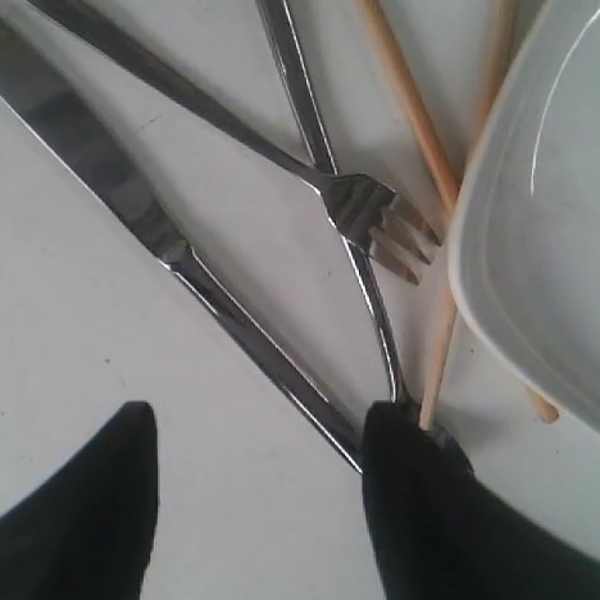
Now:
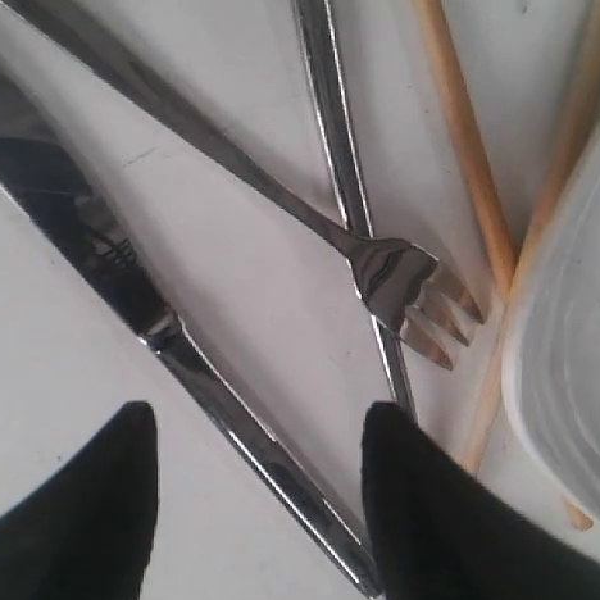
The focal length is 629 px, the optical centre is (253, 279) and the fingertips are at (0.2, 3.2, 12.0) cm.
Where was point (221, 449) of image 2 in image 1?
[233, 353]
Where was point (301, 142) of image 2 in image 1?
[274, 103]
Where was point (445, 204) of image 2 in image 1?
[395, 146]
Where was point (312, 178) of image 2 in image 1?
[285, 131]
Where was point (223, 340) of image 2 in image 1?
[227, 263]
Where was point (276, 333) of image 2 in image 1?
[269, 257]
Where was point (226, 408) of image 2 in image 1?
[235, 319]
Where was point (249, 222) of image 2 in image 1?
[239, 168]
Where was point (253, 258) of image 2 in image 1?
[244, 197]
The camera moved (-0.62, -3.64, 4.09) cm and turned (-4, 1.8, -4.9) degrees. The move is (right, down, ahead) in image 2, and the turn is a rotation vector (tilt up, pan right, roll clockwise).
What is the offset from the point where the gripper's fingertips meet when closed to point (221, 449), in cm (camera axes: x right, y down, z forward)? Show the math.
In image 1: (233, 353)
Lens distortion: small
Corrected for the turn = (233, 353) rotated by (4, -1.8, 4.9) degrees = (209, 306)
Parallax in y = 306 − 449 = -143 px
Pixels from centre = 306 − 279 = 27 px
Depth = (focal length × move down − pixels from centre × move ahead) / parallax = (629 × (-3.64) − 27 × 4.09) / (-143) = (-2289.56 − 110.43) / (-143) = -2399.99 / (-143) = 16.8 cm
Right of the camera = (x − centre x) × depth / focal length = (221 − 253) × 16.8 / 629 = -0.9 cm
Down from the camera = (y − centre y) × depth / focal length = (449 − 279) × 16.8 / 629 = 4.5 cm
Offset = (right, down, depth) − fingertips = (-0.9, 4.5, 16.8) − (0.2, 3.2, 12.0) = (-1.1, 1.3, 4.8) cm
Is that point where the fingertips would close? no
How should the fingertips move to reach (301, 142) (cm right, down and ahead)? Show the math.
In image 1: (274, 103)
Lens distortion: small
Corrected for the turn = (274, 103) rotated by (4, -1.8, 4.9) degrees = (272, 57)
Parallax in y = 57 − 142 = -85 px
Pixels from centre = 57 − 279 = -222 px
Depth = (focal length × move down − pixels from centre × move ahead) / parallax = (629 × (-3.64) − (-222) × 4.09) / (-85) = (-2289.56 − (-907.98)) / (-85) = -1381.58 / (-85) = 16.3 cm
Right of the camera = (x − centre x) × depth / focal length = (301 − 253) × 16.3 / 629 = 1.2 cm
Down from the camera = (y − centre y) × depth / focal length = (142 − 279) × 16.3 / 629 = -3.6 cm
Offset = (right, down, depth) − fingertips = (1.2, -3.6, 16.3) − (0.2, 3.2, 12.0) = (1.0, -6.8, 4.3) cm
Is that point where the fingertips would close? no
